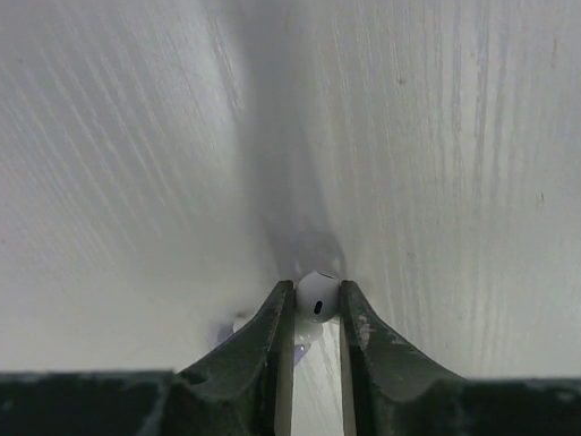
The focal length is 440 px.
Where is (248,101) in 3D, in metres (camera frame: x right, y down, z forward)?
(-0.011, -0.031, 0.119)

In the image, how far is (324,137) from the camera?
0.12m

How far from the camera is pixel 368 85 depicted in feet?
0.38

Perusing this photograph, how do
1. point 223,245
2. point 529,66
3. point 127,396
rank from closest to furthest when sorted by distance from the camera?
point 127,396, point 529,66, point 223,245

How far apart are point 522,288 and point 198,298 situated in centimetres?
11.5

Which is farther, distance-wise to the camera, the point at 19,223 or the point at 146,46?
the point at 19,223

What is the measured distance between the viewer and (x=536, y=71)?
0.11m

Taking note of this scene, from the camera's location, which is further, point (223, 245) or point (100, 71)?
point (223, 245)

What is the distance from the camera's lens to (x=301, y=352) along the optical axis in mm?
170

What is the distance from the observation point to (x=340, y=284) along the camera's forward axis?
0.470 feet

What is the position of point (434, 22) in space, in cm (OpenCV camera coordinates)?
(3.5, -4.7, 10.5)

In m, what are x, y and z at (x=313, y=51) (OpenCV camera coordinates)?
(0.006, -0.041, 0.111)

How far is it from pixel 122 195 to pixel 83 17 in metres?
0.05

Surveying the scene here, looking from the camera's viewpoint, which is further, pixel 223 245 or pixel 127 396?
pixel 223 245

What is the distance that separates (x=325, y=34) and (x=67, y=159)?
0.08 m

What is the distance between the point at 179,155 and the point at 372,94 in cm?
5.7

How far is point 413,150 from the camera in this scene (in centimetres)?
12.3

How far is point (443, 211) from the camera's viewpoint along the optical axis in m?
0.13

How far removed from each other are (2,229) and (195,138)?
7.4cm

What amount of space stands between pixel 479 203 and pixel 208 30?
90mm

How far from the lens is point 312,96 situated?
0.12 m

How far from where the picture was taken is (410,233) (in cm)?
13.9

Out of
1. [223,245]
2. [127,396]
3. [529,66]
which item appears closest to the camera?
[127,396]
